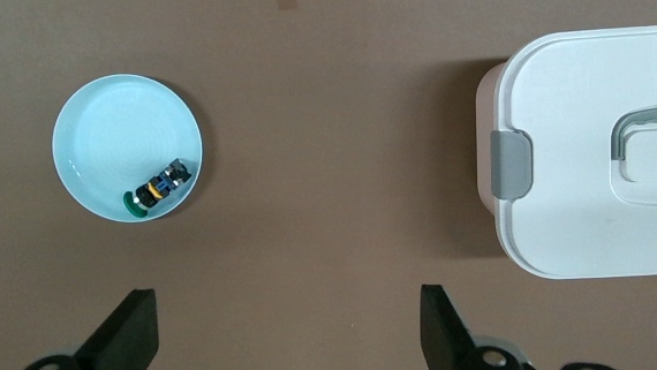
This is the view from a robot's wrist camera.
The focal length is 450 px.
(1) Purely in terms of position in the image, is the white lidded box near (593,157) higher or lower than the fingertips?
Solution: Higher
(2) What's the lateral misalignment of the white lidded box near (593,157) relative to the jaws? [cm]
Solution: Right 26.4 cm
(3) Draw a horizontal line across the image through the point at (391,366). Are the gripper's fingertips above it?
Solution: Yes
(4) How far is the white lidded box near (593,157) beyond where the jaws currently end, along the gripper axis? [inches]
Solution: 9.9 in
